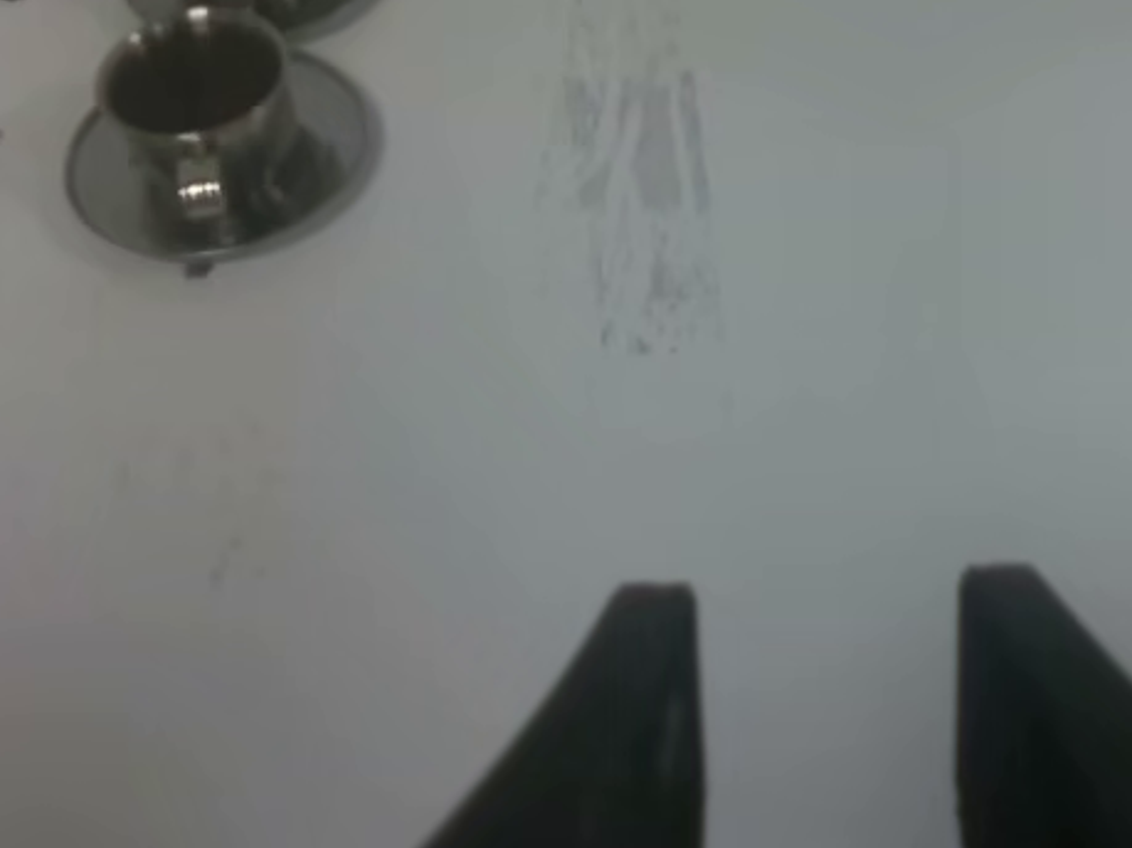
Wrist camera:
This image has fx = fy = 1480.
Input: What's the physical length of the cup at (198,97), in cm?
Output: I'd say 7.1 cm.
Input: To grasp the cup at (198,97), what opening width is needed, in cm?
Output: roughly 5.0 cm
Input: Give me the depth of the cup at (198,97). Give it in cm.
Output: I'd estimate 46.5 cm.
